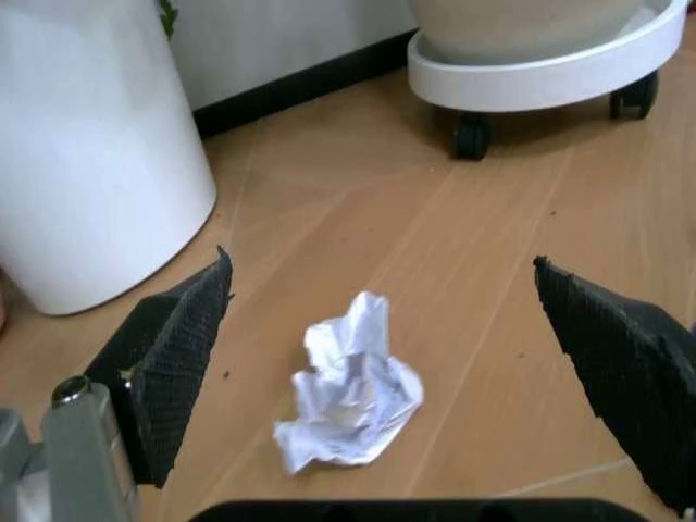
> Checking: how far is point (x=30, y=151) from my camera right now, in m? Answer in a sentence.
From the lens, point (x=30, y=151) is about 0.434 metres away.
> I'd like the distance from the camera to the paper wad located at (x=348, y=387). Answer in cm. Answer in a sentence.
The paper wad located at (x=348, y=387) appears at a camera distance of 30.3 centimetres.
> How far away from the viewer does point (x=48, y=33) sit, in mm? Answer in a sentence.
Measured from the camera, point (x=48, y=33) is 408 millimetres away.
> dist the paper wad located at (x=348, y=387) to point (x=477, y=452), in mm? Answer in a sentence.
The straight-line distance between the paper wad located at (x=348, y=387) and point (x=477, y=452) is 111 millimetres.
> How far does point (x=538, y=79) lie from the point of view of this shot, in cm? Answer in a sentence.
The camera sees point (x=538, y=79) at a depth of 45.4 centimetres.
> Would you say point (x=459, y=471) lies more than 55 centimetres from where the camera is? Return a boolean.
false
